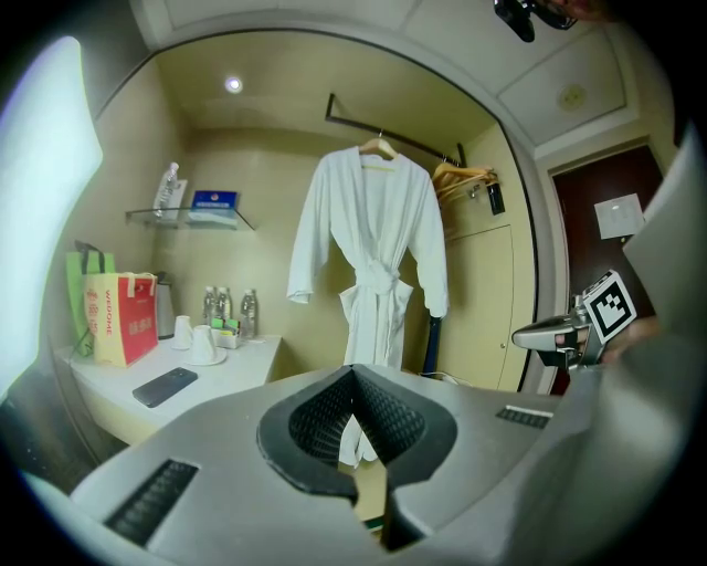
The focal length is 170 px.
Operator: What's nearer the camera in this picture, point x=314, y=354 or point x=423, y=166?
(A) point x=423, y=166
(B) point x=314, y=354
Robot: B
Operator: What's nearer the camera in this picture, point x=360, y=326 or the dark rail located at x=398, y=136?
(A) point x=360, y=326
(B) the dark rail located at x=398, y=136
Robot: A
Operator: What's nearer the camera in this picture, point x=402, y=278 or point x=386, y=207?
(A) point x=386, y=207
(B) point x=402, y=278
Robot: A
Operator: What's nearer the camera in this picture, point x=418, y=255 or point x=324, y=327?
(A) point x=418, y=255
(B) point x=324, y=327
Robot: A
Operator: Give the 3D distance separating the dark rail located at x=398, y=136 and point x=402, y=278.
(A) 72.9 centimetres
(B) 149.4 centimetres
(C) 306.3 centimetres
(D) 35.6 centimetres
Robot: A
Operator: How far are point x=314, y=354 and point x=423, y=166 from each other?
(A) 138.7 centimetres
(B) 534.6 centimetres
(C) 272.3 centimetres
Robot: A
